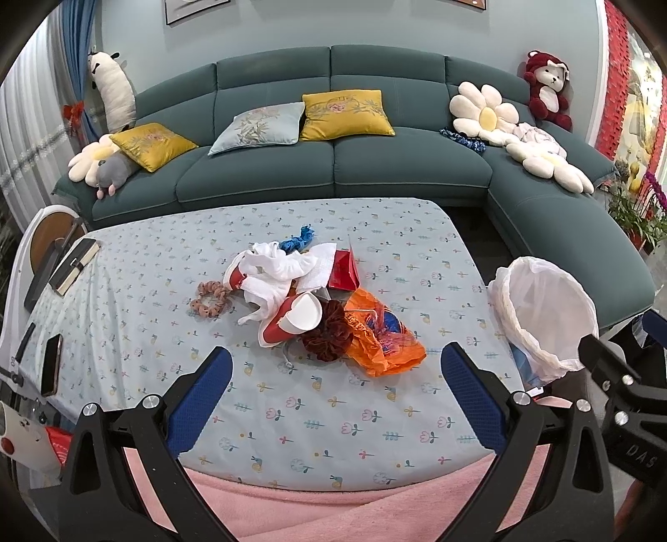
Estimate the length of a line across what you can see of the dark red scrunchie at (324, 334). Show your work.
True size ~ 7.3 cm
Opposite edges: (315, 356), (344, 311)
Size in the image = sqrt((344 - 315)**2 + (356 - 311)**2) = 54 px
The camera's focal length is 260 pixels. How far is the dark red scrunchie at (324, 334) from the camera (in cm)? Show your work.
Distance from the camera = focal length * true size / size in the image = 260 * 7.3 / 54 = 35.1 cm
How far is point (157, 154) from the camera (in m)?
1.004
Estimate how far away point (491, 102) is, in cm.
109.8
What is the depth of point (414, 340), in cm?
31.8
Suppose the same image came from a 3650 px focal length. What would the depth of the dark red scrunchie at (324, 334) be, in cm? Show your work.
Distance from the camera = focal length * true size / size in the image = 3650 * 7.3 / 54 = 493.4 cm
